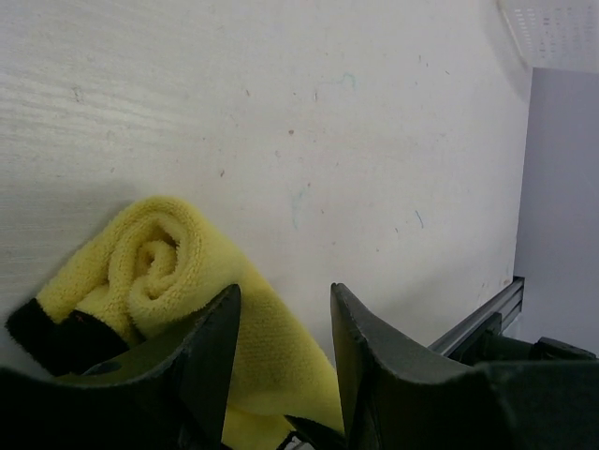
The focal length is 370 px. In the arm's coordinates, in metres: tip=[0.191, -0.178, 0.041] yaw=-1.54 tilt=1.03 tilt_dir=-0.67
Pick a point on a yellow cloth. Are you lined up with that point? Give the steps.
Yellow cloth: at (159, 262)
Going straight down, the gripper lands at: (266, 283)
Offset right in the image ≈ -0.046 m
Offset up in the image ≈ 0.015 m
Image right, in the arm's axes = (cos(yaw), sin(yaw)) = (cos(-1.54), sin(-1.54)) = (0.031, -1.000)
Image up, in the arm's axes = (-sin(yaw), cos(yaw)) = (1.000, 0.031)
Move = offset right · image right + offset up · image up = -0.046 · (0.031, -1.000) + 0.015 · (1.000, 0.031) = (0.014, 0.046) m
New position = tip + move = (0.191, -0.178) + (0.014, 0.046) = (0.205, -0.132) m
Distance to move = √(0.014² + 0.046²) = 0.048 m
Lined up (within 0.02 m)? 0.048 ≥ 0.02, so no
